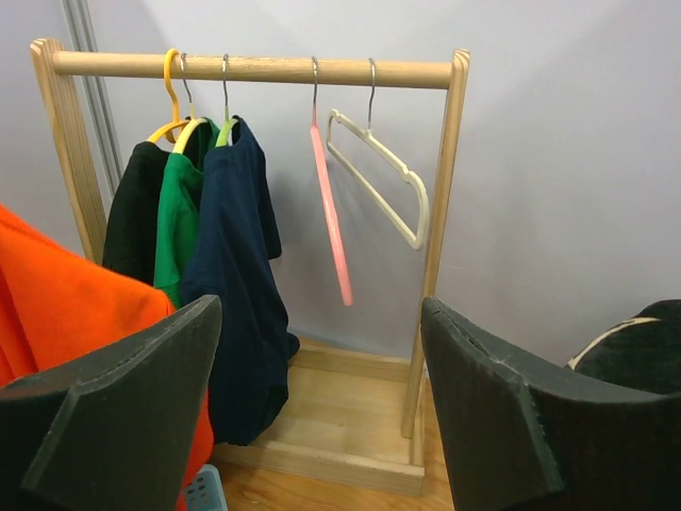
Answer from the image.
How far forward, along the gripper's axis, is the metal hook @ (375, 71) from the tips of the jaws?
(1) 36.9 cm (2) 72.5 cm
1
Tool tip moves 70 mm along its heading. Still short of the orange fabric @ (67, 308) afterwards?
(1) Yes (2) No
2
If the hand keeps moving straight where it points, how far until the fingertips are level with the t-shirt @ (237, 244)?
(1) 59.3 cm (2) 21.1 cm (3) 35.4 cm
2
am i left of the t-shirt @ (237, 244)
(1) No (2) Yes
1
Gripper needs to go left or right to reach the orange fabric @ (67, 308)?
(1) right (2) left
2
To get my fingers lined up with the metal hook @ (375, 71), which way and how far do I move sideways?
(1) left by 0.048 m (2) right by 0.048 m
2
